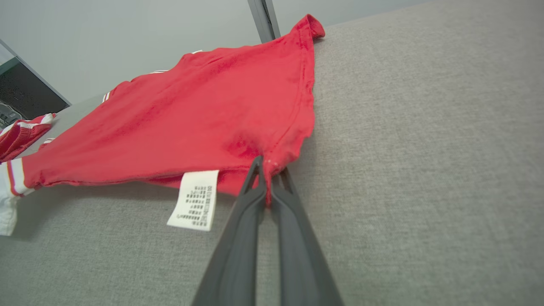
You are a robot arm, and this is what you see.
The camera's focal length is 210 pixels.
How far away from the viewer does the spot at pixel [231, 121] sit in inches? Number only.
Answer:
7.6
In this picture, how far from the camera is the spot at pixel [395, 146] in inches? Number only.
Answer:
5.7
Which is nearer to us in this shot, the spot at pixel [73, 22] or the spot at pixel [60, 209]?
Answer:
spot at pixel [60, 209]
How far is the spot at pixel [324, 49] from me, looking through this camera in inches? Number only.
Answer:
10.5
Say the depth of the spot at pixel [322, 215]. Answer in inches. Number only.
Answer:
5.2
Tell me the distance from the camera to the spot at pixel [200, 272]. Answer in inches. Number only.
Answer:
5.2
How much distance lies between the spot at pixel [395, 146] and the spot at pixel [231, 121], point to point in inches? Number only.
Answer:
5.4
